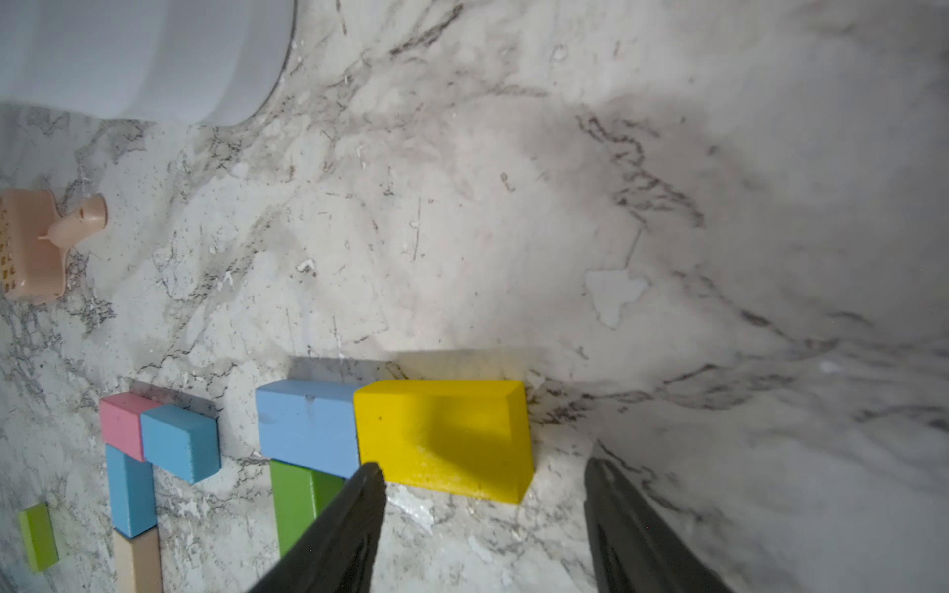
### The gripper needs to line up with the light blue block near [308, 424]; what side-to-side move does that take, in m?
Roughly 0.068 m to the left for the light blue block near [308, 424].

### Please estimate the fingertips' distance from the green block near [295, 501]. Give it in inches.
Looks like 3.7 in.

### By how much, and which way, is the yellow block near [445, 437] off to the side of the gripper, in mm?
Probably 10 mm to the left.

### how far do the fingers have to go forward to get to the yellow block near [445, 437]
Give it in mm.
That'd be 10 mm.

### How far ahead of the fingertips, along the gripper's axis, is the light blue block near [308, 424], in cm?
Approximately 3.4 cm.

